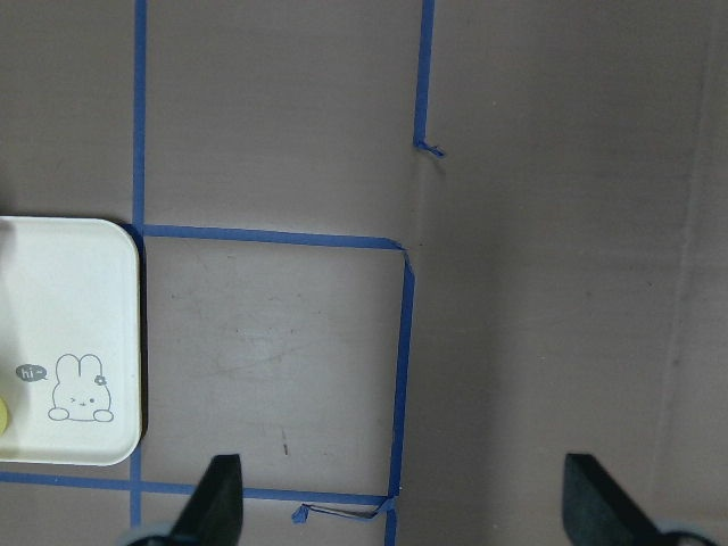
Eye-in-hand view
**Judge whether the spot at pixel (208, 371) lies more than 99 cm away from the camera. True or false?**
False.

